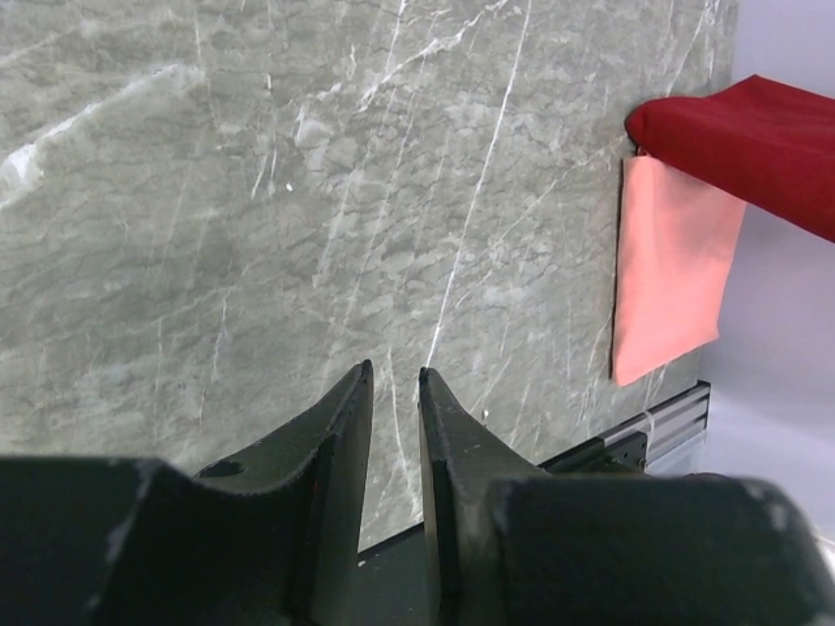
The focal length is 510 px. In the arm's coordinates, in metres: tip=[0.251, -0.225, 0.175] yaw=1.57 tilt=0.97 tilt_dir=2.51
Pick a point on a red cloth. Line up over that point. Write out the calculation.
Red cloth: at (758, 140)
Where the gripper would land: (207, 312)
Gap right in the image: about 0.406 m
Gap up in the image: about 0.124 m
Image right, in the arm's axes = (cos(yaw), sin(yaw)) = (cos(1.57), sin(1.57)) = (0.001, 1.000)
Image up, in the arm's axes = (-sin(yaw), cos(yaw)) = (-1.000, 0.001)
Move = gap right * image right + gap up * image up = 0.406 * (0.001, 1.000) + 0.124 * (-1.000, 0.001) = (-0.124, 0.406) m
Goal = tip + move = (0.251, -0.225) + (-0.124, 0.406) = (0.127, 0.181) m
Distance to move = sqrt((-0.124)^2 + 0.406^2) = 0.425 m
Lined up before moving (within 0.02 m)? 0.425 >= 0.02, so no
